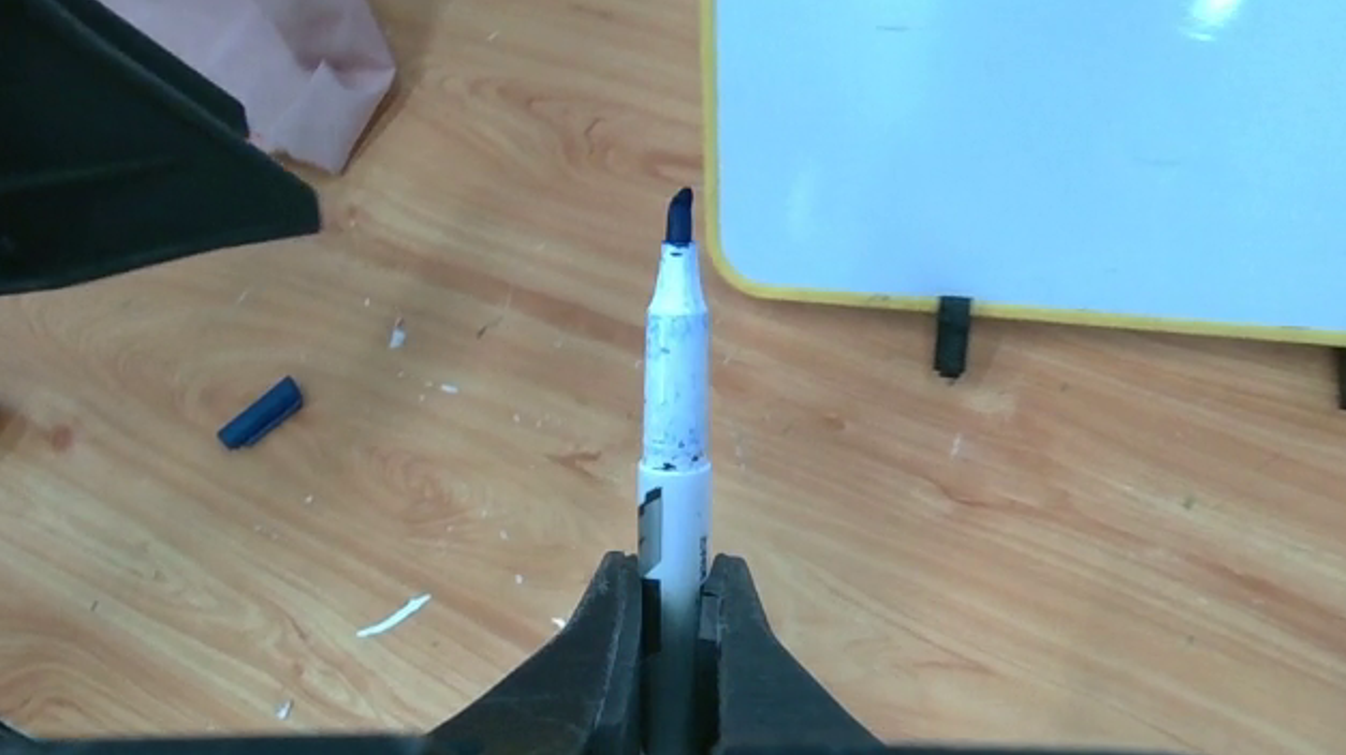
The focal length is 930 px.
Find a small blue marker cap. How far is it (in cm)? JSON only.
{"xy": [278, 404], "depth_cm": 42.5}
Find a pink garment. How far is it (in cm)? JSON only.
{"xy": [271, 3], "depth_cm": 45.0}
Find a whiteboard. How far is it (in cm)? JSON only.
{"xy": [1263, 142], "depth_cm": 31.8}
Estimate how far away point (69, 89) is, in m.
0.203
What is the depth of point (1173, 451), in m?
0.367
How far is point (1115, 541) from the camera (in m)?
0.356
